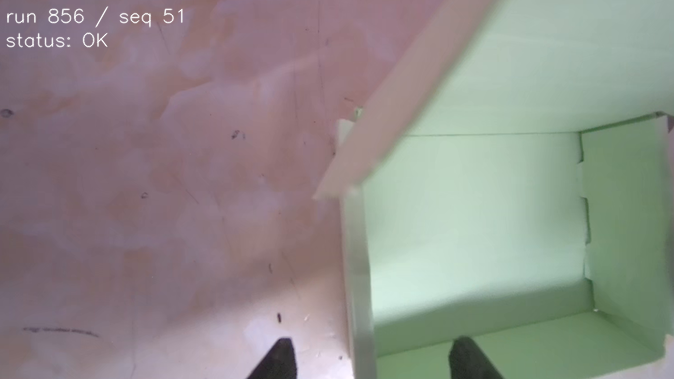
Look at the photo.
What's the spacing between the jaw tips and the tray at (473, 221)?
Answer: Approximately 3.7 inches.
